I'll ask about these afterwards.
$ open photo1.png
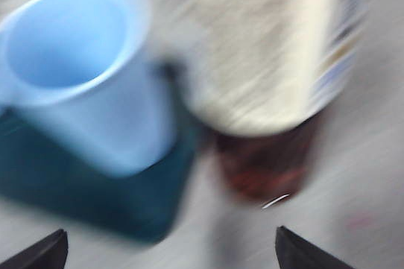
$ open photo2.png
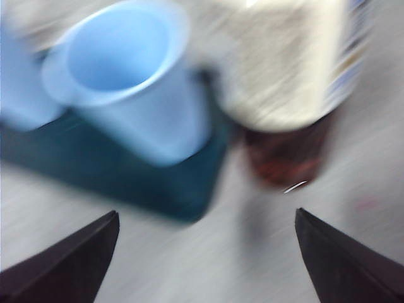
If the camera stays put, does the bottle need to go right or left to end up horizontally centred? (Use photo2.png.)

left

